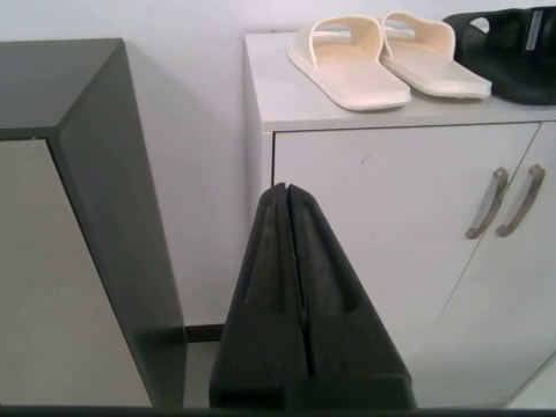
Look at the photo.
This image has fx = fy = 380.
Between the surface at (x=200, y=374) and the surface at (x=355, y=225), the distance is 66.6cm.
In camera coordinates, the surface at (x=232, y=27) has a depth of 57.3cm.
Of the surface at (x=200, y=374) and the surface at (x=355, y=225), the camera is farther from the surface at (x=200, y=374).
Seen from the camera, the surface at (x=194, y=59) lies at a depth of 59.3cm.
From where the picture was taken, the surface at (x=346, y=194) is about 43.2cm away.
The estimated depth of the surface at (x=443, y=143) from the camera is 41.1cm.
The z-distance from the camera to the surface at (x=346, y=150) is 39.3cm.
